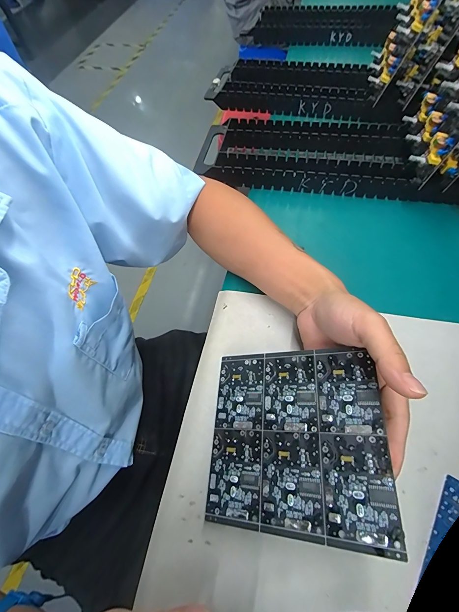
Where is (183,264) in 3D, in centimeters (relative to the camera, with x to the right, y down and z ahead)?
(-21.0, -19.0, 129.7)

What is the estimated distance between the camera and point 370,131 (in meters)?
0.452

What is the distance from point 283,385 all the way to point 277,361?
2.3cm

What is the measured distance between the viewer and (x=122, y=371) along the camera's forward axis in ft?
1.191

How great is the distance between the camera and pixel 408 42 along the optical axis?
0.416 meters

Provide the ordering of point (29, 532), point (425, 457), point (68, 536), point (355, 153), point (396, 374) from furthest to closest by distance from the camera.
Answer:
point (355, 153), point (68, 536), point (29, 532), point (425, 457), point (396, 374)

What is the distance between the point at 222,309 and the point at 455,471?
0.879ft

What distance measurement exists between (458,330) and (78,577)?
0.555m

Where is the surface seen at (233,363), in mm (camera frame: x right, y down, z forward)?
(4, 58, 287)

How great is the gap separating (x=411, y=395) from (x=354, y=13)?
92.4 centimetres

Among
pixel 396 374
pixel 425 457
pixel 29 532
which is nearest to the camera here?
pixel 396 374

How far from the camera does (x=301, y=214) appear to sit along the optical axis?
0.425 m

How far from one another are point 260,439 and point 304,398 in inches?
2.02

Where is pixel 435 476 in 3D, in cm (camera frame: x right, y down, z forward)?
(18.1, 15.0, 24.9)

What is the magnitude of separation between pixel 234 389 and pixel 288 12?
91.4cm

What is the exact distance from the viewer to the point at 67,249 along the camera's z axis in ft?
0.878

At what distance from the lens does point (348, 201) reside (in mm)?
425

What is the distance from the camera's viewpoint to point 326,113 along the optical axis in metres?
0.512

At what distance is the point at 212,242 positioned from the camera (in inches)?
13.94

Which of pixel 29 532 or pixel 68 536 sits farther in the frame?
pixel 68 536

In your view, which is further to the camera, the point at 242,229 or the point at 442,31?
the point at 442,31

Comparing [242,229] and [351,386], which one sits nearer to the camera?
[351,386]

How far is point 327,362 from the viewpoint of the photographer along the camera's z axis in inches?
9.69
